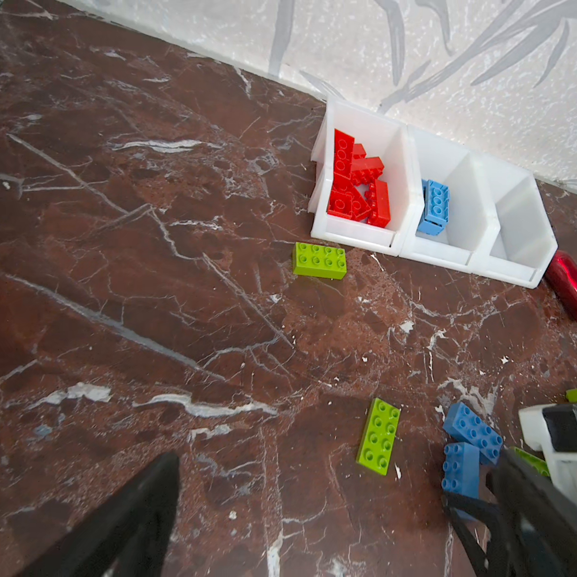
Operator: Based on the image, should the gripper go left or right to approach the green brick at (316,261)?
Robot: Left
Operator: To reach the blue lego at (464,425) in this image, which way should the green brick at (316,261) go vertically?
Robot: Down
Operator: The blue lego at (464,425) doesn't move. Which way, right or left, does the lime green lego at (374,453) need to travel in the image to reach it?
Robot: Right
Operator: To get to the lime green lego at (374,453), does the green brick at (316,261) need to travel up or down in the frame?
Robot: Down
